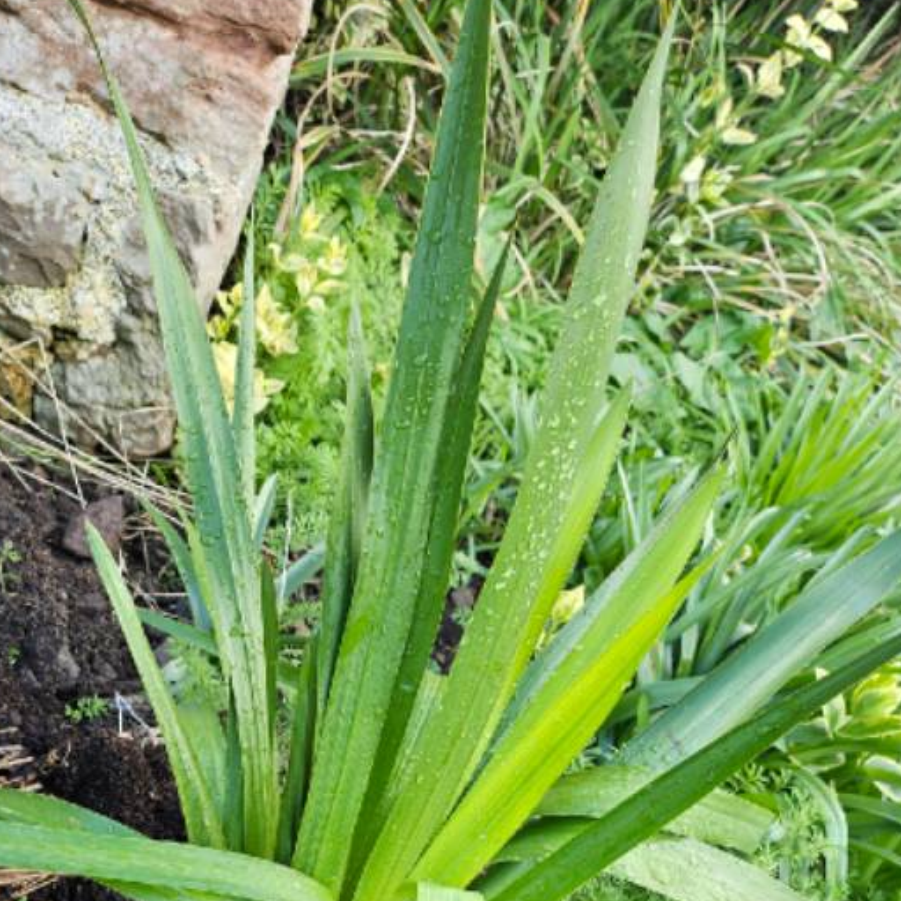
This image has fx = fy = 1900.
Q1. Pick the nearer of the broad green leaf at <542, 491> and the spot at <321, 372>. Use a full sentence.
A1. Between the broad green leaf at <542, 491> and the spot at <321, 372>, the lens is nearest to the broad green leaf at <542, 491>.

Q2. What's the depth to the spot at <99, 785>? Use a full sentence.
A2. The camera depth at the spot at <99, 785> is 1.079 m.

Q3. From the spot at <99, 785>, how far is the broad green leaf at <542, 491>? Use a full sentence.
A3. Measured point to point, the spot at <99, 785> and the broad green leaf at <542, 491> are 0.367 m apart.

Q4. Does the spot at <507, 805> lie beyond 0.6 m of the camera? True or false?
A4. True.

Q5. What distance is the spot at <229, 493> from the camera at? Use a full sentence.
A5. The camera is separated from the spot at <229, 493> by 0.947 m.

